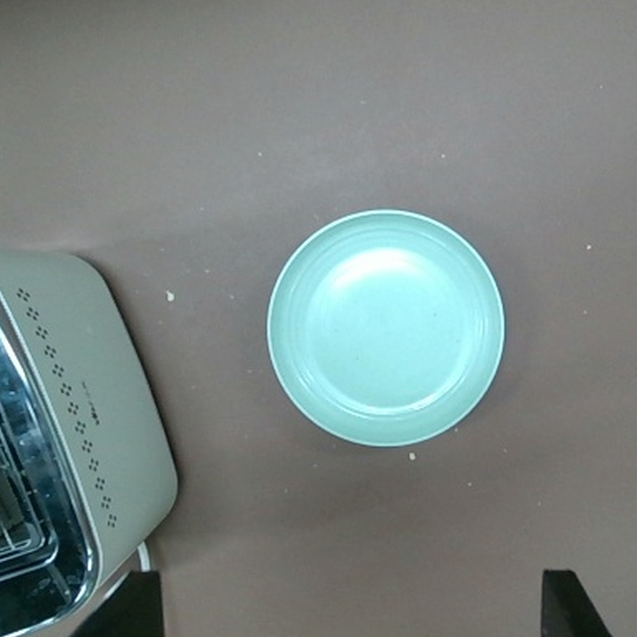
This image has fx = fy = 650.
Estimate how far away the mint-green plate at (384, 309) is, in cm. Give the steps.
True size ≈ 19.8 cm
Edges: (267, 328), (503, 328)
Apparent size = 503 - 267 = 236 px
Depth = focal length · true size / apparent size = 650 · 19.8 / 236 = 54.5 cm
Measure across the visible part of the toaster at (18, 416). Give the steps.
True size ≈ 24.8 cm
Edges: (18, 251), (18, 634)
Apparent size = 634 - 251 = 383 px
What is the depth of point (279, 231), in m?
0.554
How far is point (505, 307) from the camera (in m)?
0.565
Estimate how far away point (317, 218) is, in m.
0.554
